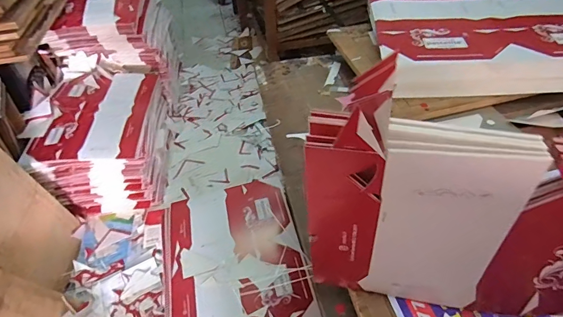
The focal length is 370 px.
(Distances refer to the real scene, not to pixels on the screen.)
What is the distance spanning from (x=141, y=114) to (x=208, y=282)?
2.523 feet

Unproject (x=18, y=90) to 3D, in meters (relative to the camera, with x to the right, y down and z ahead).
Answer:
(-0.991, -0.264, 1.488)

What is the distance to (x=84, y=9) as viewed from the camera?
169.8 centimetres

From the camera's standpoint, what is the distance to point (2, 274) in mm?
1118

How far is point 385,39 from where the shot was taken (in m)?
0.83

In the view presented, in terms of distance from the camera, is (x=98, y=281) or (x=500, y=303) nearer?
(x=500, y=303)

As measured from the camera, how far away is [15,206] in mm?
1250

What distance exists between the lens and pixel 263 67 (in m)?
0.98

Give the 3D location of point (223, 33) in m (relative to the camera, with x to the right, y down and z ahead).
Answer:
(-0.428, -0.940, 2.777)

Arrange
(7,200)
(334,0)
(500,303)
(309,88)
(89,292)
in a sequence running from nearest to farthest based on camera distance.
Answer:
(500,303) < (309,88) < (7,200) < (89,292) < (334,0)

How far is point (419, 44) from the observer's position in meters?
0.77

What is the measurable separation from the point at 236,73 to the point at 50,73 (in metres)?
0.96

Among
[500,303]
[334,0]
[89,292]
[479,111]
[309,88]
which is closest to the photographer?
[500,303]

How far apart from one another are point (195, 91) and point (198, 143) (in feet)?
1.56

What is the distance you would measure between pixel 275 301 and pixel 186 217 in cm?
42.8

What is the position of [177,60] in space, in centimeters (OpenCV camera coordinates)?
(-61.4, -58.7, 224.3)

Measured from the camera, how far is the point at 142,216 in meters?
1.57

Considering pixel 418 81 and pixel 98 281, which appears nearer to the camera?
pixel 418 81

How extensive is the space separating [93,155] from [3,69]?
1.490 ft

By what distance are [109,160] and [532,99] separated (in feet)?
4.41

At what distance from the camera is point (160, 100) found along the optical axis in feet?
5.96

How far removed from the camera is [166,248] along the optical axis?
123.6 centimetres

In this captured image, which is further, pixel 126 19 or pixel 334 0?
pixel 334 0
